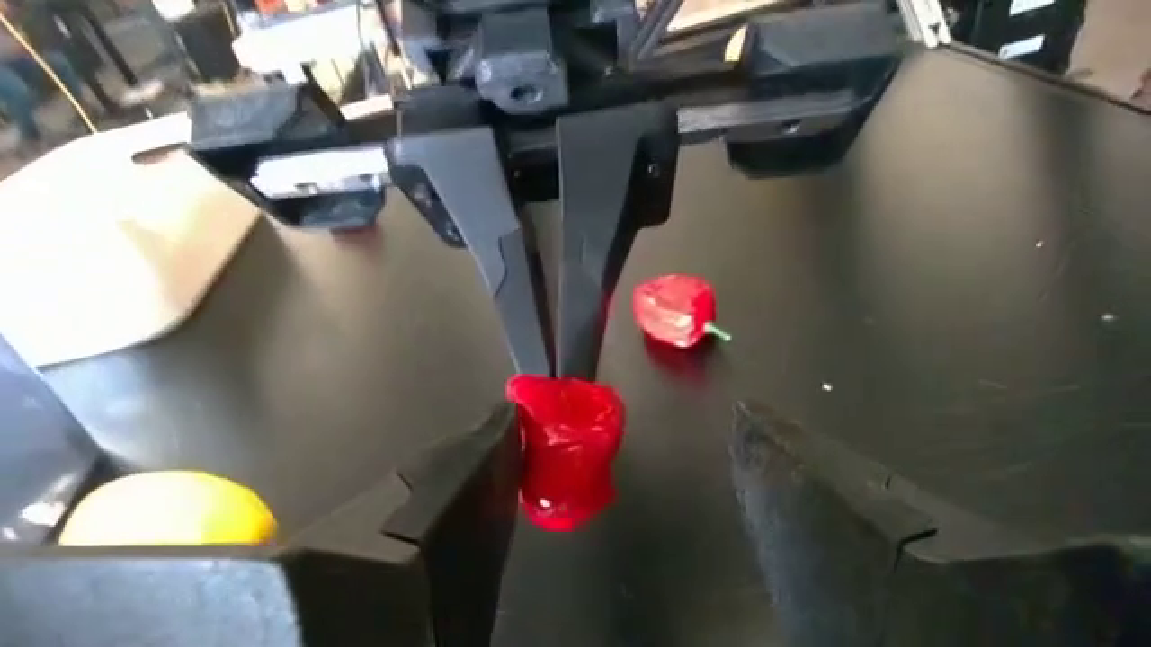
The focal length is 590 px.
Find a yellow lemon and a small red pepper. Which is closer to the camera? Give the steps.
Yellow lemon: pixel (157, 509), depth ≈ 18.9 cm
Small red pepper: pixel (673, 299), depth ≈ 25.2 cm
Compare the depths: 18.9 < 25.2
Answer: yellow lemon
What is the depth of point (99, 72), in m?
4.076
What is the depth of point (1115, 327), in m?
0.219
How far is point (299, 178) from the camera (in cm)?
16.6
